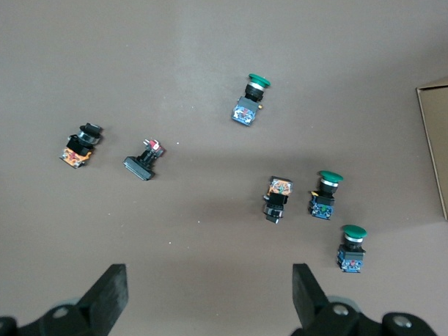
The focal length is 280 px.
Camera distance of point column 46, row 33? Use centimetres. Answer in a sentence.

Point column 46, row 33 sits 46.7 cm from the camera.

Point column 243, row 173 and point column 72, row 225: distance? Use centimetres. Answer in a sentence.

The distance separating point column 243, row 173 and point column 72, row 225 is roughly 32.9 cm.

Estimate the camera's range to the green-capped button at column 352, row 250. Use centimetres. Answer in a sentence.

The distance between the lens and the green-capped button at column 352, row 250 is 48.7 cm.

How far back from the lens is point column 72, row 225? Use centimetres. Answer in a sentence.

The scene depth at point column 72, row 225 is 52.3 cm.

Range to point column 396, row 289? Use centimetres. Answer in a sentence.

Seen from the camera, point column 396, row 289 lies at a depth of 52.5 cm.

does point column 258, row 255 exceed 100 cm in distance from the camera

nope

depth from camera for point column 38, row 105
Use centimetres. Answer in a sentence.

Measured from the camera, point column 38, row 105 is 48.7 cm away.

